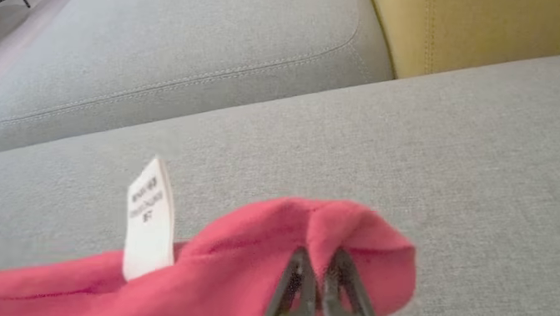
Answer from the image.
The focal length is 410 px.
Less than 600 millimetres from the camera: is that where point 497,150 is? yes
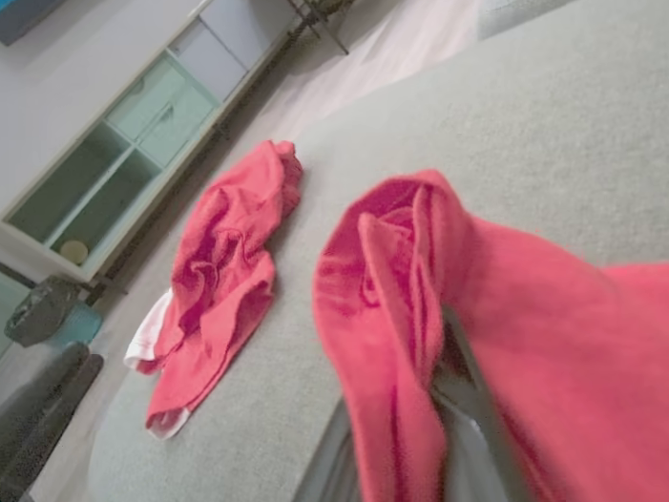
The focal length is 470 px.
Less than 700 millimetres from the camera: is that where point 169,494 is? yes
